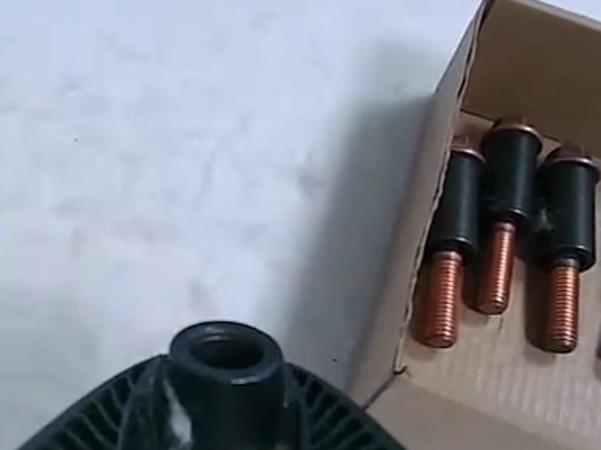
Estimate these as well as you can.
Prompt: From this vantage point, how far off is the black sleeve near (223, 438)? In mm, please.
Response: 114 millimetres

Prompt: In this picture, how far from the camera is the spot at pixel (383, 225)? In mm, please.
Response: 246 millimetres

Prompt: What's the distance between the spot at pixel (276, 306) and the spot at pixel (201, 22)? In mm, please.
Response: 125 millimetres

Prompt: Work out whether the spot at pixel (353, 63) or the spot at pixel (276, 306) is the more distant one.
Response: the spot at pixel (353, 63)

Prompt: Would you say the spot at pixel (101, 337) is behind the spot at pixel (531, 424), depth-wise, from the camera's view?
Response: yes

